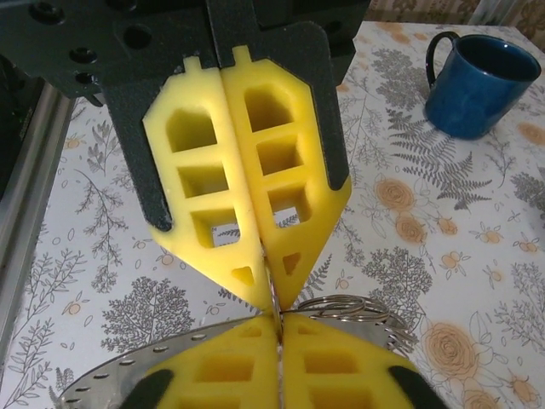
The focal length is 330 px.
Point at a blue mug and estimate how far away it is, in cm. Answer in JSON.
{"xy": [479, 83], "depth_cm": 33.4}
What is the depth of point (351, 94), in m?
0.425
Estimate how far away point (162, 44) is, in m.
0.072
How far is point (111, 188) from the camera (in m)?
0.300
